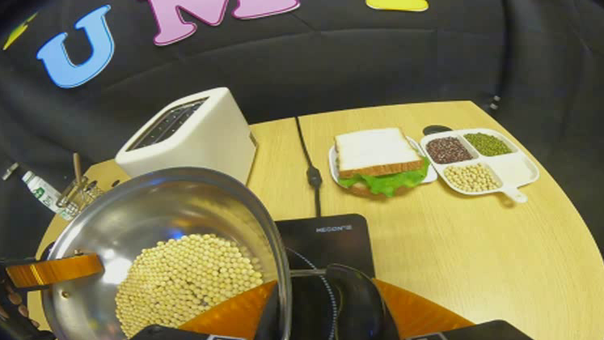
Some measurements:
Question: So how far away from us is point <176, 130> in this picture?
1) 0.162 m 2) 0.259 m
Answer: 2

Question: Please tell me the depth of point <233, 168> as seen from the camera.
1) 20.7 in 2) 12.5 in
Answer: 2

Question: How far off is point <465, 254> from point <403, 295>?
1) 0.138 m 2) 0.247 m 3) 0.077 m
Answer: 1

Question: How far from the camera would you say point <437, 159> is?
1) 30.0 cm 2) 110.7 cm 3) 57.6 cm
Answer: 1

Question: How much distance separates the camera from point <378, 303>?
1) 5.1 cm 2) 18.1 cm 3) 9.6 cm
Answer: 3

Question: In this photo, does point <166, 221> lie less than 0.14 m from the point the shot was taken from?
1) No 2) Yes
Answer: 1

